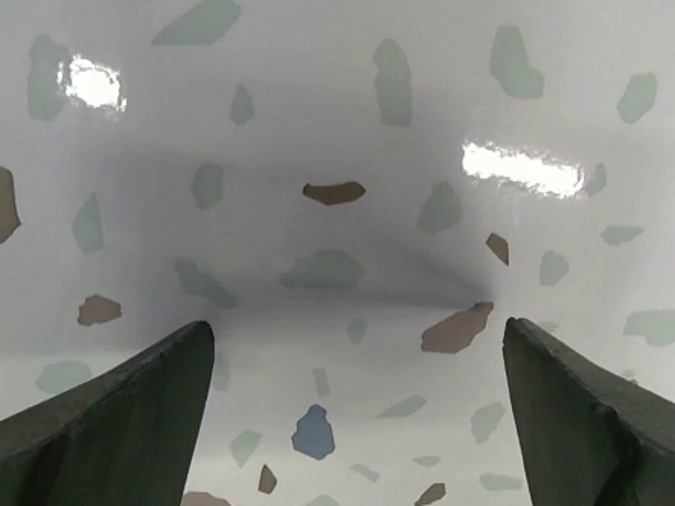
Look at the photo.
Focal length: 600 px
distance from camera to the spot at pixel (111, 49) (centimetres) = 12
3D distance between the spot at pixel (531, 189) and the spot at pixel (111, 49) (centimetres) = 10
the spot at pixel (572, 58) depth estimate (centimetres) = 13
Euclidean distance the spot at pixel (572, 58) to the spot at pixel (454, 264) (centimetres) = 6
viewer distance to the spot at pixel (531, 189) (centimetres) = 14
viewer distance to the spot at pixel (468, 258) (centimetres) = 15
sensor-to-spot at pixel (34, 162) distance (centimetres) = 13
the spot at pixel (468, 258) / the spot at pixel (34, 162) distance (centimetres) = 10
